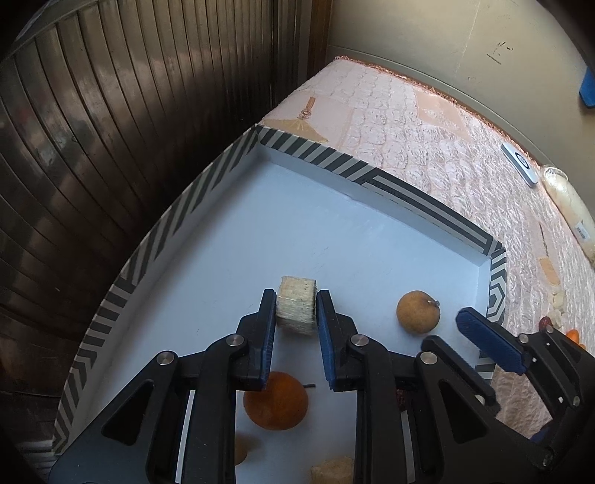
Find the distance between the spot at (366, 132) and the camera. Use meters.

roughly 0.225 meters

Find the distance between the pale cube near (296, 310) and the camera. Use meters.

roughly 0.107 meters

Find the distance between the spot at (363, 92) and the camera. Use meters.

roughly 0.281 meters

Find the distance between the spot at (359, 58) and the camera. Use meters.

roughly 0.472 meters

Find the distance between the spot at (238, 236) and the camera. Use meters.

roughly 0.154 meters

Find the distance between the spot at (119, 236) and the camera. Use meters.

roughly 0.219 meters

